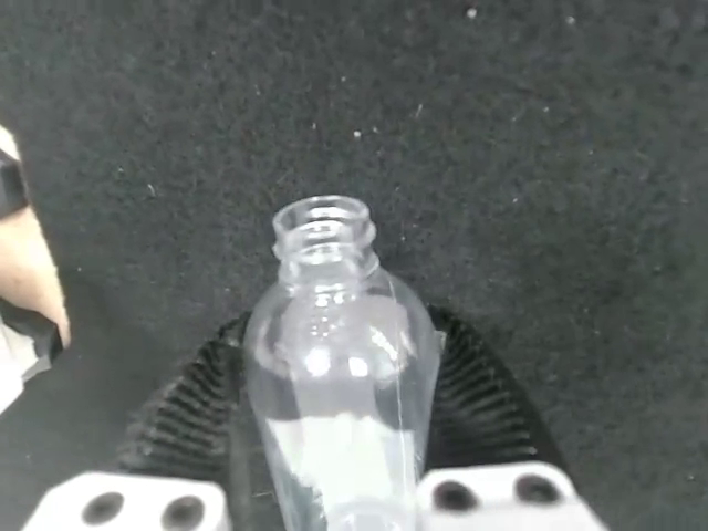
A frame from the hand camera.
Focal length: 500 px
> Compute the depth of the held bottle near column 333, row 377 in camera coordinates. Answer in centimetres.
11.1
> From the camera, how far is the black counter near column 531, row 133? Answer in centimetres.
10.6
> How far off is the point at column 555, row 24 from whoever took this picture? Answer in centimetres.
9.7
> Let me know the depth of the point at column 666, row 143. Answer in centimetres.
10.4
